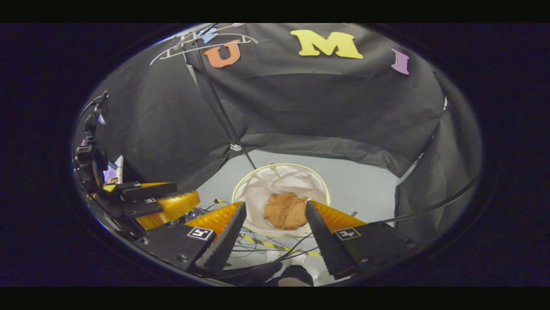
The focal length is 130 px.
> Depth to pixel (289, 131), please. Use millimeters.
Around 1067 mm
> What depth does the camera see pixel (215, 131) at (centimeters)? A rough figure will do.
Around 97 cm
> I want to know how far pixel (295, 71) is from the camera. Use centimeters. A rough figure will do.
Around 58 cm
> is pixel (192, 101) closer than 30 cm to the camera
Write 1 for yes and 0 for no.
0
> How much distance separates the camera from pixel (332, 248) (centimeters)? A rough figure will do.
Around 6 cm
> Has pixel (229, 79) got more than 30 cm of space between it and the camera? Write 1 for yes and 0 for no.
1
